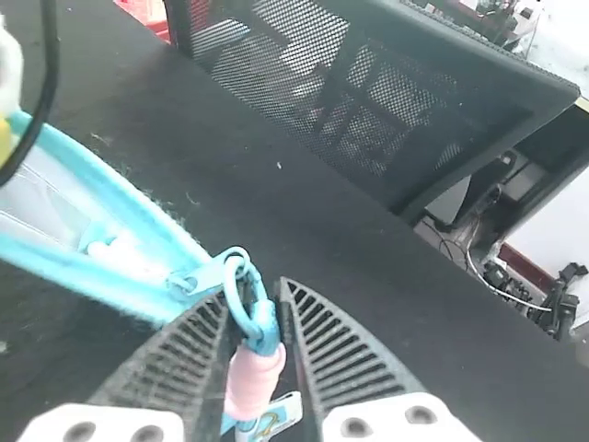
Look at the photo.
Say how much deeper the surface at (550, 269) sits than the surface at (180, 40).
Looks like 22.6 inches.
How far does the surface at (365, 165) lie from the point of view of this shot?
Approximately 20.9 inches.
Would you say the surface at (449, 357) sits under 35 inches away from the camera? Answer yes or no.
yes
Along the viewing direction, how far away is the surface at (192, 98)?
The surface at (192, 98) sits about 18.8 inches away.
